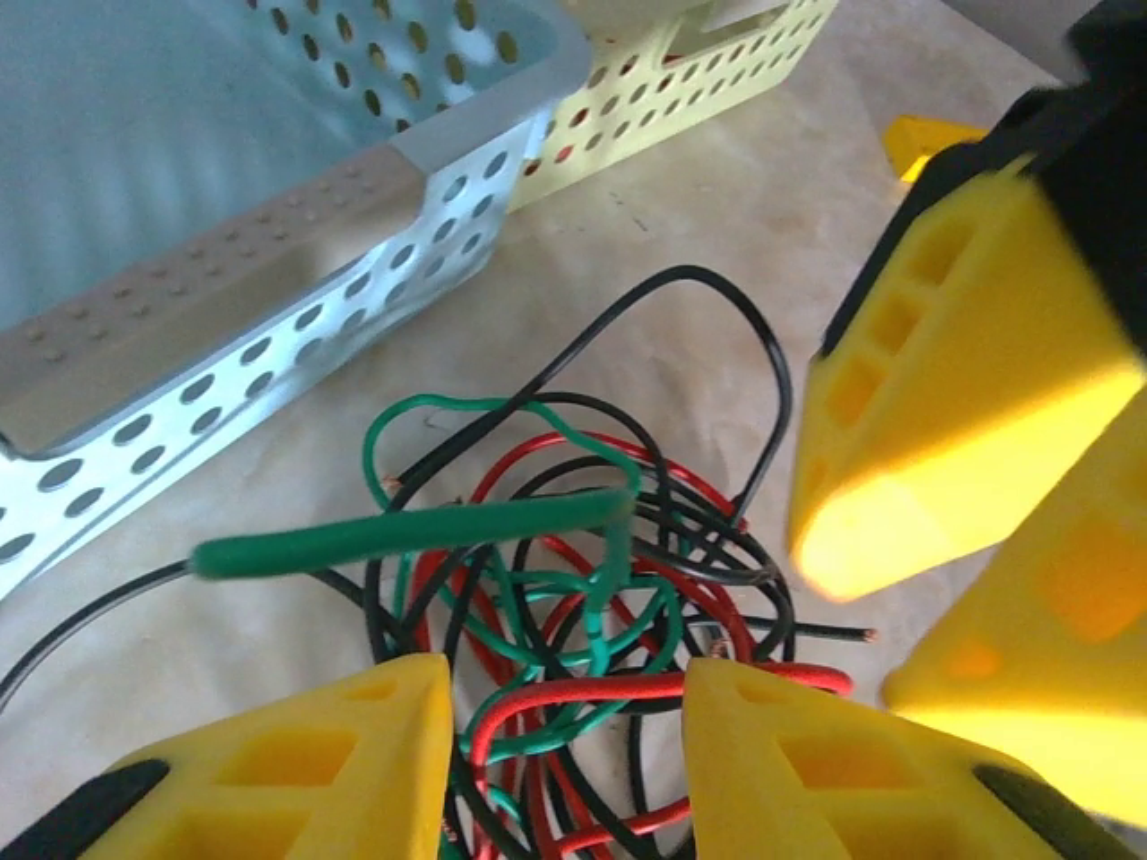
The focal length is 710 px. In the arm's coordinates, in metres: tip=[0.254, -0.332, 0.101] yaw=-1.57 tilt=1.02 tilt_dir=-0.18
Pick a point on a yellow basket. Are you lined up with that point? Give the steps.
Yellow basket: at (674, 63)
Where the gripper would land if lowered straight down: (487, 745)
Offset right in the picture: about 0.048 m
Offset up in the picture: about 0.220 m
Picture right, in the arm's axes = (cos(yaw), sin(yaw)) = (cos(-1.57), sin(-1.57)) = (0.001, -1.000)
Picture up, in the arm's axes = (-sin(yaw), cos(yaw)) = (1.000, 0.001)
Move = offset right * picture right + offset up * picture up = 0.048 * (0.001, -1.000) + 0.220 * (1.000, 0.001) = (0.220, -0.048) m
New position = tip + move = (0.254, -0.332) + (0.220, -0.048) = (0.474, -0.380) m
Length of the move = sqrt(0.220^2 + (-0.048)^2) = 0.225 m
Lined up (within 0.02 m)? 0.225 >= 0.02, so no
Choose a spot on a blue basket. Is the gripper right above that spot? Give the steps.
Blue basket: at (244, 183)
Where the gripper would land if lowered straight down: (487, 745)
Offset right in the picture: about -0.084 m
Offset up in the picture: about 0.162 m
Picture right, in the arm's axes = (cos(yaw), sin(yaw)) = (cos(-1.57), sin(-1.57)) = (0.001, -1.000)
Picture up, in the arm's axes = (-sin(yaw), cos(yaw)) = (1.000, 0.001)
Move = offset right * picture right + offset up * picture up = -0.084 * (0.001, -1.000) + 0.162 * (1.000, 0.001) = (0.162, 0.084) m
New position = tip + move = (0.254, -0.332) + (0.162, 0.084) = (0.416, -0.248) m
Length of the move = sqrt(0.162^2 + 0.084^2) = 0.182 m
Lined up (within 0.02 m)? 0.182 >= 0.02, so no
